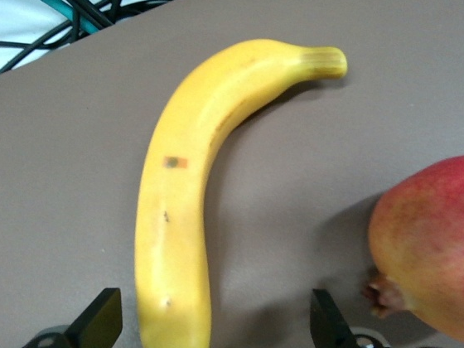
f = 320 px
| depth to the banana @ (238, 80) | 0.168 metres |
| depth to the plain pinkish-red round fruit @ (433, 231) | 0.113 metres |
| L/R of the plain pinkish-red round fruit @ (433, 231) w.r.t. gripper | right |
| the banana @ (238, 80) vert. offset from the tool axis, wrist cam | 0.116 metres up |
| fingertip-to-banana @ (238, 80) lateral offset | 0.011 metres right |
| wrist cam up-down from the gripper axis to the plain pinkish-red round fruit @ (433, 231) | 0.050 metres up |
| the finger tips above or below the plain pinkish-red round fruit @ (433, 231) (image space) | below |
